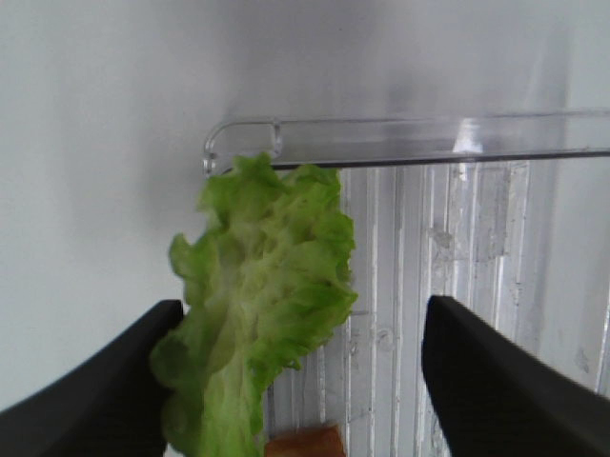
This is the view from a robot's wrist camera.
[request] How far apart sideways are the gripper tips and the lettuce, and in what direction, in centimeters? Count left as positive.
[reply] 0.9
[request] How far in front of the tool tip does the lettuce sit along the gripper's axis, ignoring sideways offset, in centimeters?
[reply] 4.9
